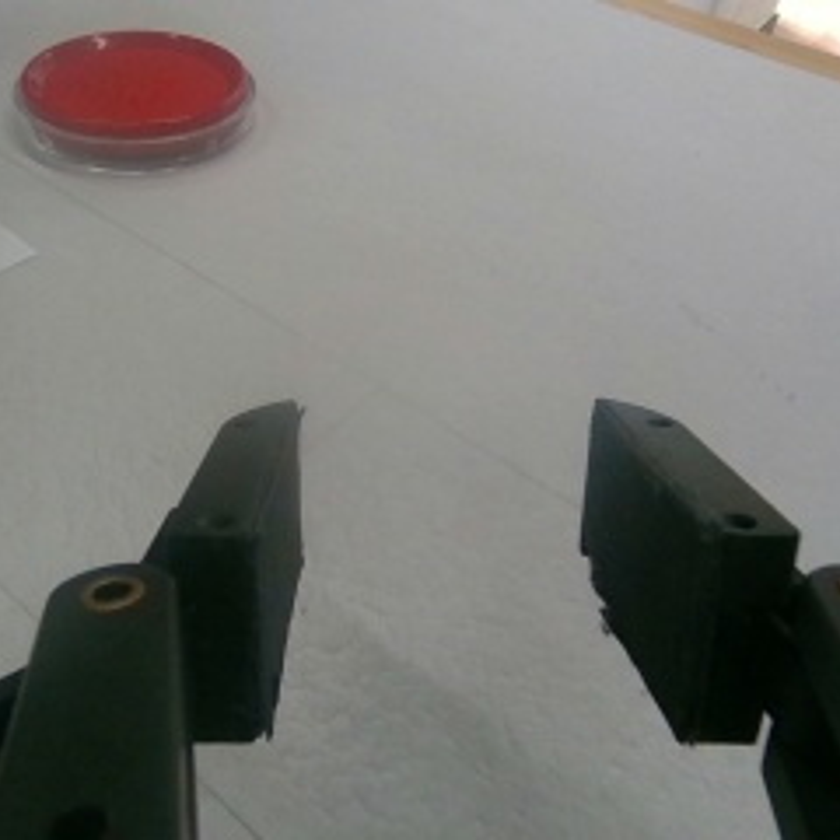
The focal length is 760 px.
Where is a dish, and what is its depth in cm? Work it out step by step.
Position in the image: (134, 85)
Endpoints: (19, 99), (250, 99)
Apparent size = 250 − 19 = 231 px
Physical size ≈ 7.4 cm
Depth = focal length × physical size ÷ apparent size = 760 × 7.4 ÷ 231 = 24.3 cm
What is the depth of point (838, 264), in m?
0.243
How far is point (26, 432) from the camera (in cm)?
17.0
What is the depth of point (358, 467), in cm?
17.1
